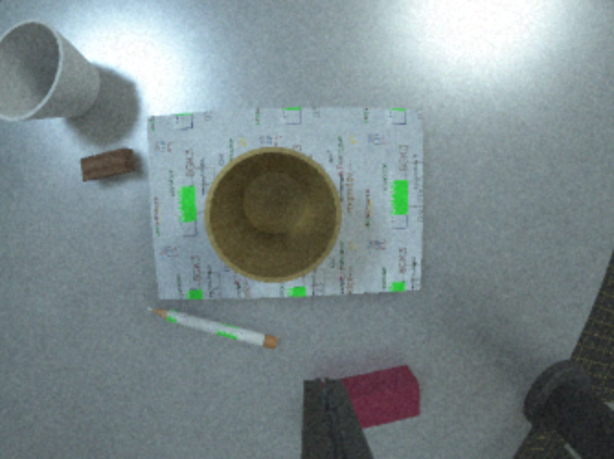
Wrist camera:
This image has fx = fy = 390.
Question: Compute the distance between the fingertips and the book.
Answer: 206 mm.

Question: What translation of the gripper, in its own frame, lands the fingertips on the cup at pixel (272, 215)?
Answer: 22 mm to the left; 37 mm up; 179 mm forward.

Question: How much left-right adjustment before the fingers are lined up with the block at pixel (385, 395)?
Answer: 70 mm to the right.

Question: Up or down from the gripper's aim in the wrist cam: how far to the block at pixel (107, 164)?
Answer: 79 mm up.

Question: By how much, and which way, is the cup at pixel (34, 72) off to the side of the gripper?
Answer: 224 mm to the left.

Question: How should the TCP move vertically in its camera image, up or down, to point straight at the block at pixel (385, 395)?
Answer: Down.

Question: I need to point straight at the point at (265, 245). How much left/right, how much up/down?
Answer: 26 mm to the left; 20 mm up.

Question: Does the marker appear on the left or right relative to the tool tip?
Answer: Left.

